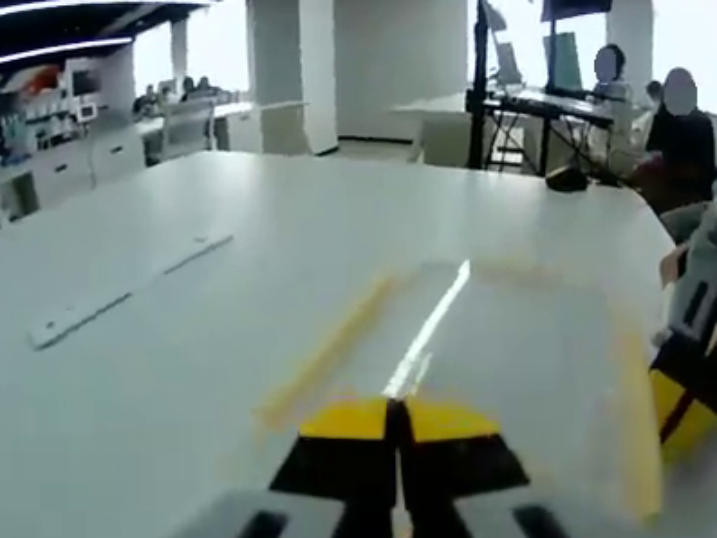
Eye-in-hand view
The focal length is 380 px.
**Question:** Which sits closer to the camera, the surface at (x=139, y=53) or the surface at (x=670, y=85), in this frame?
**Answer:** surface at (x=670, y=85)

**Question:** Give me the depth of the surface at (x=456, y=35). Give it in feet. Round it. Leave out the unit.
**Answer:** 13

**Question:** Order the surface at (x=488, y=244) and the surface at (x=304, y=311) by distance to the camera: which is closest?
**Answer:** surface at (x=304, y=311)

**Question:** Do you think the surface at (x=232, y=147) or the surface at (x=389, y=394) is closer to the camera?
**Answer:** surface at (x=389, y=394)

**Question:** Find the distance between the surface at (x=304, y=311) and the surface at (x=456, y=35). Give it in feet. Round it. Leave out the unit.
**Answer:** 16

